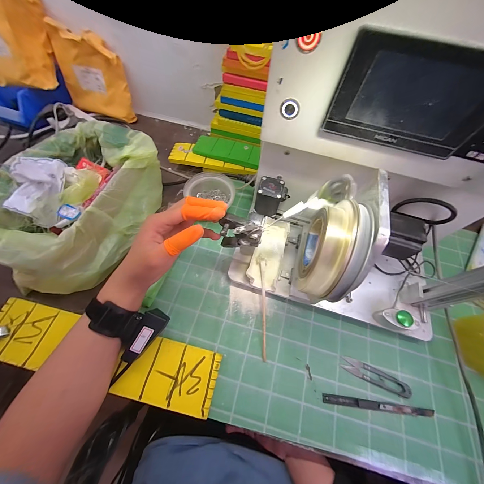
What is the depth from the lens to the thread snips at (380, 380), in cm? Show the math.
Opposite edges: (343, 360), (411, 392)
Physical size across the line of sight: about 11.6 cm
Size in pixels = sqrt((411 - 343)^2 + (392 - 360)^2) = 75 px
Focal length: about 210 px
Depth = focal length * physical size / size in pixels = 210 * 11.6 / 75 = 32.5 cm
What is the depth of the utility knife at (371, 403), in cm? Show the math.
Opposite edges: (322, 397), (434, 414)
Physical size across the line of sight: about 16.4 cm
Size in pixels = sqrt((434 - 322)^2 + (414 - 397)^2) = 113 px
Depth = focal length * physical size / size in pixels = 210 * 16.4 / 113 = 30.5 cm
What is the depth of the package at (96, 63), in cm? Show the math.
Opposite edges: (46, 16), (134, 122)
Physical size across the line of sight: about 33.2 cm
Size in pixels = sqrt((134 - 46)^2 + (122 - 16)^2) = 138 px
Depth = focal length * physical size / size in pixels = 210 * 33.2 / 138 = 50.5 cm
